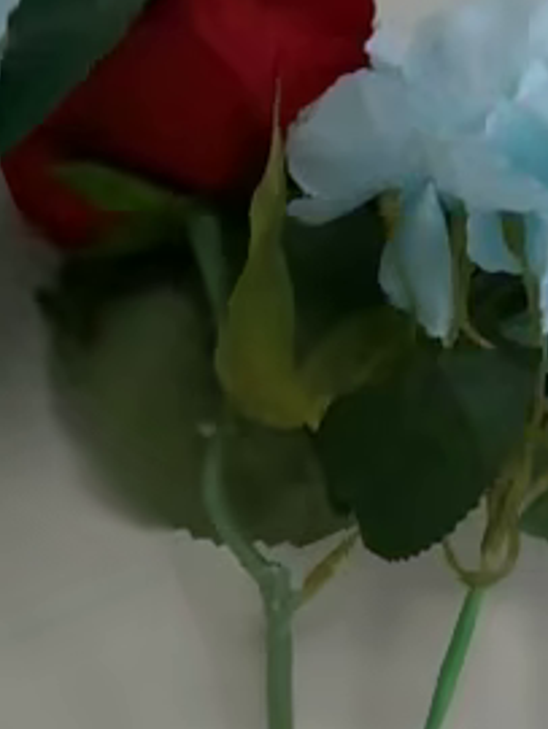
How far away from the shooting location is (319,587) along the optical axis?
0.896 feet

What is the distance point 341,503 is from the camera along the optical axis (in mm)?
224

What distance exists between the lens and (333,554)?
0.891 ft

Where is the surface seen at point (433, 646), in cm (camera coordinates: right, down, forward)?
(4.3, 7.8, 29.8)

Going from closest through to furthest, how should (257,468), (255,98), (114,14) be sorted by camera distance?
1. (114,14)
2. (255,98)
3. (257,468)

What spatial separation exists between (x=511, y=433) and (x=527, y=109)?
58 mm

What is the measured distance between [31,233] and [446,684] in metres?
0.164

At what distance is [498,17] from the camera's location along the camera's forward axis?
199 mm

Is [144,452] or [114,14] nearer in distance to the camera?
[114,14]

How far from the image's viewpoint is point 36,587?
24.2 cm

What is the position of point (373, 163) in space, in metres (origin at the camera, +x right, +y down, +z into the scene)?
(0.019, -0.039, 0.211)

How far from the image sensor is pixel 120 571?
252 millimetres

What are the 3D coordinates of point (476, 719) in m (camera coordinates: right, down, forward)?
(0.056, 0.100, 0.304)

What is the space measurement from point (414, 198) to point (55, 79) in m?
0.083

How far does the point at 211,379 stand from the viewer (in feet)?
0.752

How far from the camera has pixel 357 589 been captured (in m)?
0.287

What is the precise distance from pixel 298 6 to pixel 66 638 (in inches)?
5.83

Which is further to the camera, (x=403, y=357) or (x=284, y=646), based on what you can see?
(x=284, y=646)

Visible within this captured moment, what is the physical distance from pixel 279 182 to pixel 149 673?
12.7 centimetres

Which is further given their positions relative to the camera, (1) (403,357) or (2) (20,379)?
(2) (20,379)

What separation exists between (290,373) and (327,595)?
8.9 cm

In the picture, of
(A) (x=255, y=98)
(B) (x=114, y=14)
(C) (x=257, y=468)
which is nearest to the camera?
(B) (x=114, y=14)

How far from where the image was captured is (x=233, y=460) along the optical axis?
231mm
